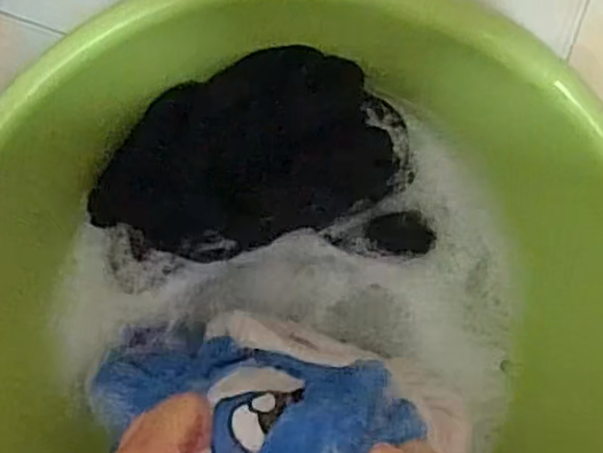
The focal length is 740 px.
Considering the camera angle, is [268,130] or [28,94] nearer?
[28,94]

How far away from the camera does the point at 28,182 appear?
47.6 cm

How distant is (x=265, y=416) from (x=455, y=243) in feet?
0.828

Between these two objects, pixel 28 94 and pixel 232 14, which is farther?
pixel 232 14

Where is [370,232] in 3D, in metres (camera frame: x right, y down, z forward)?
(0.052, 0.004, 0.556)

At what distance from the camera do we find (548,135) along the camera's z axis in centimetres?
45.3

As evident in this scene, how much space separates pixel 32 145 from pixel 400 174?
0.262m

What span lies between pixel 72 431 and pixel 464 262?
0.328m

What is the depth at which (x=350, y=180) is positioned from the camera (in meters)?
0.545

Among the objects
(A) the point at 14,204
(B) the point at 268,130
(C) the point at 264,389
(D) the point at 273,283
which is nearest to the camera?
(C) the point at 264,389

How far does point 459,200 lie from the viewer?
0.576m

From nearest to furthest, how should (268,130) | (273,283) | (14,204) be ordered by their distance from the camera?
1. (14,204)
2. (268,130)
3. (273,283)

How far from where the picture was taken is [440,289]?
58.2 cm

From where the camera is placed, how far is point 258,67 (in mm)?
512

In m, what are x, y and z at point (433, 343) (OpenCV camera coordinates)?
(0.104, 0.092, 0.580)

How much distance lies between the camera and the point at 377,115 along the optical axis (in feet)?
1.777

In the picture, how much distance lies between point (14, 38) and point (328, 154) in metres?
0.271

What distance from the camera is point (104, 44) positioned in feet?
1.465

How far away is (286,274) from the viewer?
576mm

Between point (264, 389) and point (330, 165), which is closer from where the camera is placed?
point (264, 389)

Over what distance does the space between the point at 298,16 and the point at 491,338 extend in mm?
285

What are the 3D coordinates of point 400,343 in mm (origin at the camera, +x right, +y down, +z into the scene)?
(78, 92, 580)

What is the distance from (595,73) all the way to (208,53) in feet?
1.055
